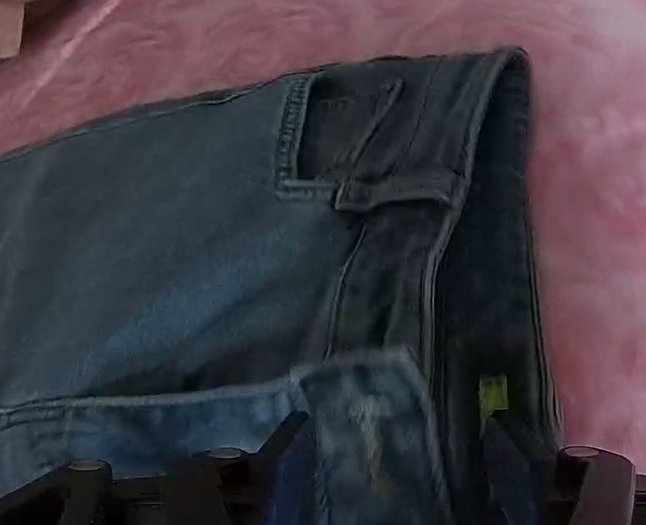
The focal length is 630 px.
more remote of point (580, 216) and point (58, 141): Point (58, 141).
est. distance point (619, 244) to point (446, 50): 17.1 cm.
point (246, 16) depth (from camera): 45.7 cm.
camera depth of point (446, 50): 34.4 cm.
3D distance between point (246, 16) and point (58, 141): 17.0 cm.
